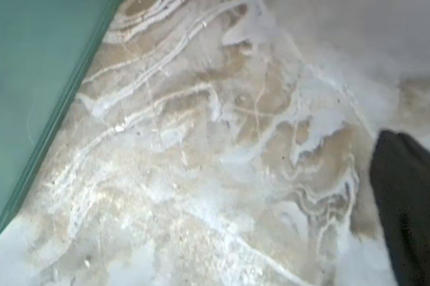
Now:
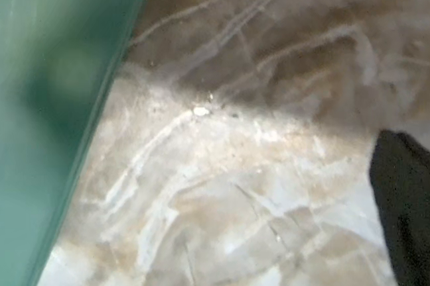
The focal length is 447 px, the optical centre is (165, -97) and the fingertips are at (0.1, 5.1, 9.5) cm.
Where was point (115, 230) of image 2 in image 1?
[57, 206]
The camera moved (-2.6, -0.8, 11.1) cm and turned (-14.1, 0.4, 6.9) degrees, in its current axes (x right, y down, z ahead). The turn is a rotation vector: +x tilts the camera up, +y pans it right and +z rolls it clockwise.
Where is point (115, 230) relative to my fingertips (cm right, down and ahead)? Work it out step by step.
In image 1: (57, 206)
Lens distortion: small
With the camera's turn undone = (57, 206) rotated by (14.1, -0.4, -6.9) degrees = (94, 76)
Parallax in y = 76 - 230 = -154 px
Pixels from centre = 76 - (-97) = 173 px
Depth = (focal length * move down - pixels from centre * move ahead) / parallax = (447 * (-0.8) - 173 * 11.1) / (-154) = (-357.6 - 1920.3) / (-154) = -2277.9 / (-154) = 14.8 cm
Right of the camera: about -1.6 cm
Down from the camera: about 10.2 cm
From the fingertips = (right, down, depth) - fingertips = (-1.6, 10.2, 14.8) - (0.1, 5.1, 9.5) = (-1.7, 5.1, 5.3) cm
Between the fingers? no
